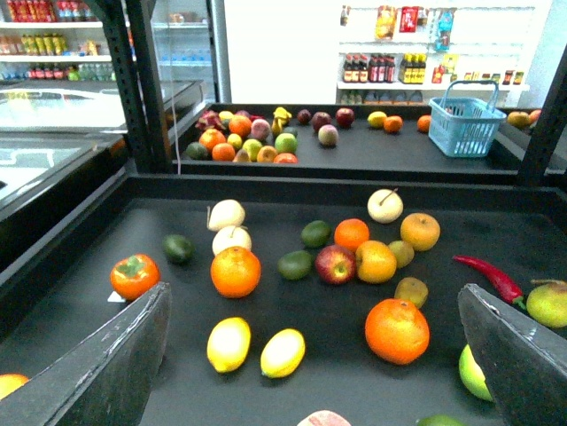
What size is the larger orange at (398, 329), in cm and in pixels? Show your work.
Actual span ≈ 9.6 cm
Endpoints: (375, 353), (418, 310)
Span in pixels = √((418 - 375)² + (353 - 310)²) = 61 px
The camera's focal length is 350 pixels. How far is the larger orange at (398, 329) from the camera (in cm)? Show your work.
Depth = focal length · actual span / span in pixels = 350 · 9.6 / 61 = 55.1 cm
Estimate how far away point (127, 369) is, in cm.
7.7
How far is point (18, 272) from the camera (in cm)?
65.4
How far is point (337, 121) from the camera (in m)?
1.545
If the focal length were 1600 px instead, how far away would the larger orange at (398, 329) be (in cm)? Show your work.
Depth = focal length · actual span / span in pixels = 1600 · 9.6 / 61 = 251.8 cm
